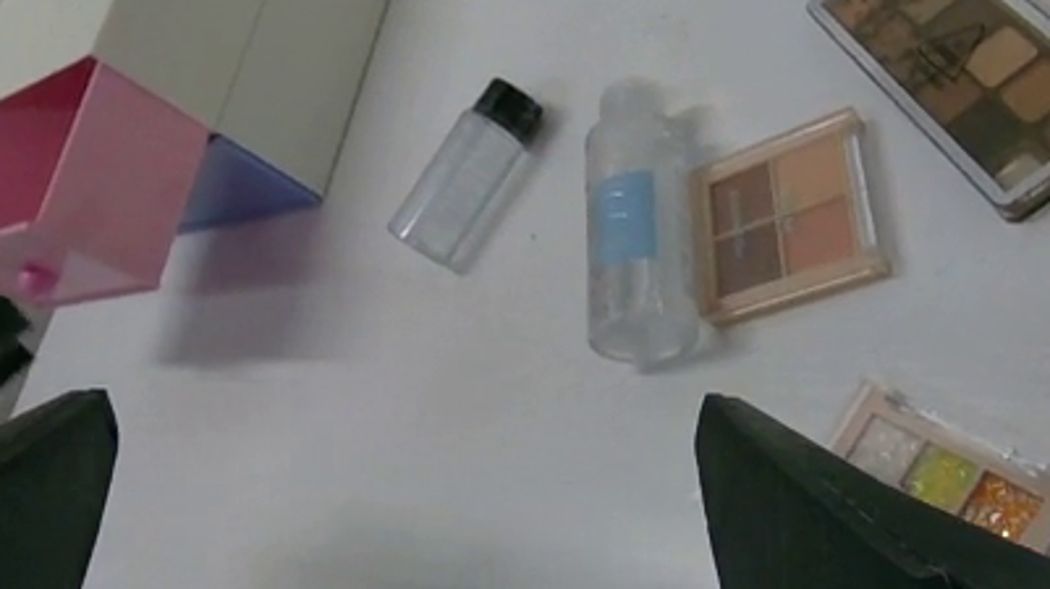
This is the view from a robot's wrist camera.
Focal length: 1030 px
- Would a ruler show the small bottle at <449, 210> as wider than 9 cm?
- No
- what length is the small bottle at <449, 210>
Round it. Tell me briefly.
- Best guess, 9 cm.
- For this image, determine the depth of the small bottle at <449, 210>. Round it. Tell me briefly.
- About 49 cm.
